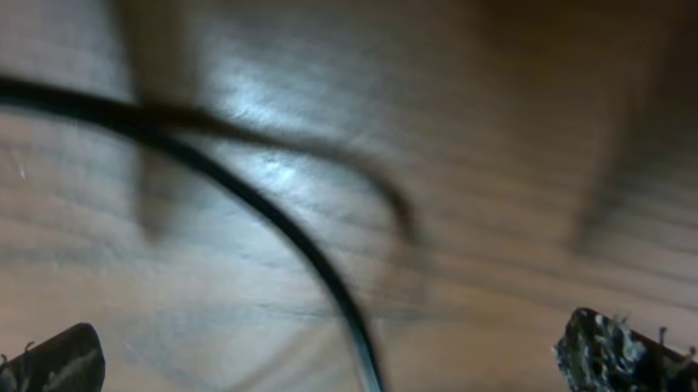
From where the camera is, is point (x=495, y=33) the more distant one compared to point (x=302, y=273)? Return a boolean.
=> false
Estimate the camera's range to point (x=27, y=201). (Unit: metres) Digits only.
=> 0.100
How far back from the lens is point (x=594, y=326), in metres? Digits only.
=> 0.090
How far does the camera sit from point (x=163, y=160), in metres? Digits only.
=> 0.094
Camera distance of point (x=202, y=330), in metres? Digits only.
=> 0.130
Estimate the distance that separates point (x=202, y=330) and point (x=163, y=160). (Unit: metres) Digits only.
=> 0.059
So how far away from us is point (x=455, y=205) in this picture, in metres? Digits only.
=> 0.102
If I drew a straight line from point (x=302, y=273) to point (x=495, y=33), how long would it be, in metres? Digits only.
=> 0.070
